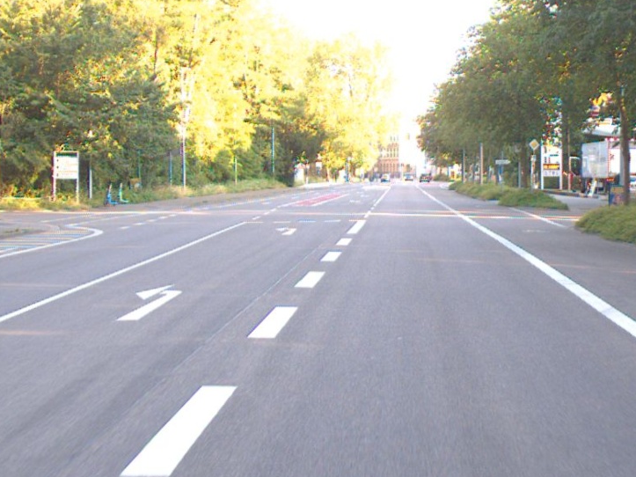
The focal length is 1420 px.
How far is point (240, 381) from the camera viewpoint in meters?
10.9

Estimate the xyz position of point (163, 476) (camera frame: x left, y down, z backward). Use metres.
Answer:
(0.79, 1.16, -7.46)

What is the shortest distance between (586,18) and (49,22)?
145ft

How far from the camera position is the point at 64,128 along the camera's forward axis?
226 feet

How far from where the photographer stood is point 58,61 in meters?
67.8

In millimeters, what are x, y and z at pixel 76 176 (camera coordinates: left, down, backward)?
(11452, -2828, -68570)

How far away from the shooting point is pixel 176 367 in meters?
11.6

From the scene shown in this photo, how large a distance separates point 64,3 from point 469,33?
20.4 meters

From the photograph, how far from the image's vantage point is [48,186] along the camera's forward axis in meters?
69.7

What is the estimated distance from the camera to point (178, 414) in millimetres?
9283

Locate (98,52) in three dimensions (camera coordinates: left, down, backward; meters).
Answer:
(10.32, -8.37, -67.50)

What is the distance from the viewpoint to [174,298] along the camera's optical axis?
18.4m

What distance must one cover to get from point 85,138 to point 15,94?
4331 mm

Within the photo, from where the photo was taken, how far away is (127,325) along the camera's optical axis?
15.3 metres

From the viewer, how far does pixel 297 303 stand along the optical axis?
17246 mm
